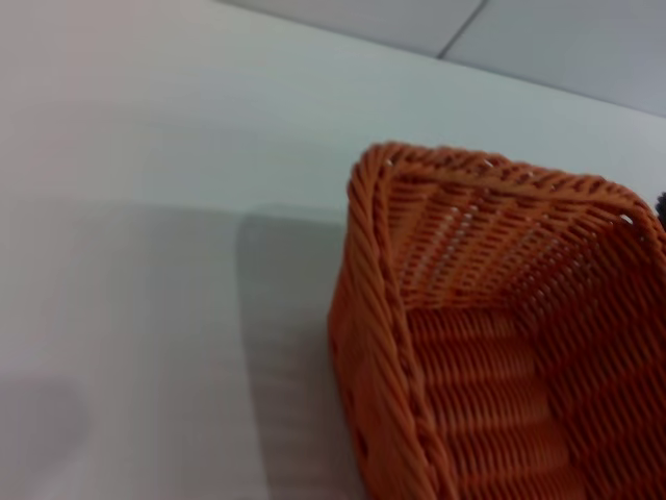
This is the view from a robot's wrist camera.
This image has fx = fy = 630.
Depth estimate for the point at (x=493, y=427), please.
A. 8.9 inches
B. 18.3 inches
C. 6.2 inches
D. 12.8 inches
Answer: D.
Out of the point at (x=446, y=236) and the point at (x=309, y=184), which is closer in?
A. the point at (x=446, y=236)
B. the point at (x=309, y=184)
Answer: A.
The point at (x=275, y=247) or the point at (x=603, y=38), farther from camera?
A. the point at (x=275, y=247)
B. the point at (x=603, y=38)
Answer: B.
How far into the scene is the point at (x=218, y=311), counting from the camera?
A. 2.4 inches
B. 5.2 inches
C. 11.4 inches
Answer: C.
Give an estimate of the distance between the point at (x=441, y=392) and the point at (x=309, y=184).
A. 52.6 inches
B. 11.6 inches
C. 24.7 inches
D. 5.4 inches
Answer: D.
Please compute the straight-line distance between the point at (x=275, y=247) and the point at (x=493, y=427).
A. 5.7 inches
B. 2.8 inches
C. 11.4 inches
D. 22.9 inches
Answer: A.
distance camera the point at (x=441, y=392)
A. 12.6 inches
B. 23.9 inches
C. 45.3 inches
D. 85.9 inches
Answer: A.
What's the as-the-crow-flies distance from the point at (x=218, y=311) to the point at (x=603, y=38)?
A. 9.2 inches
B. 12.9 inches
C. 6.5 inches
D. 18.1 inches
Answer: D.
